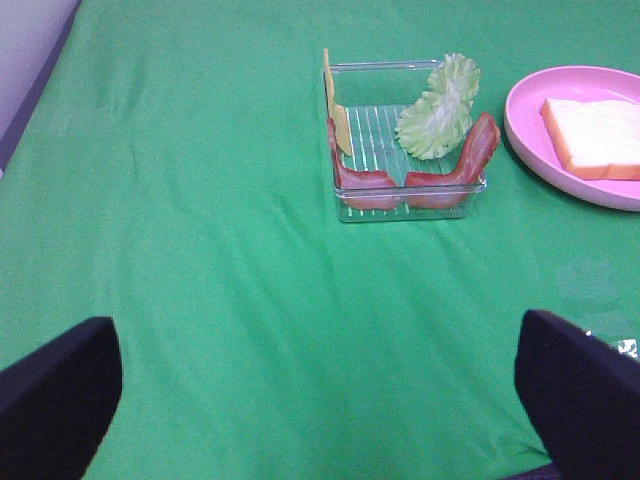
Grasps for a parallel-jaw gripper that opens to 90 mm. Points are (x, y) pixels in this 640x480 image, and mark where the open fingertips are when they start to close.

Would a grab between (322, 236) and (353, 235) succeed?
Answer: No

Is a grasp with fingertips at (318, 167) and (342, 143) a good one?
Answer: No

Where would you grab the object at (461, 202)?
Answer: [[316, 145], [342, 144]]

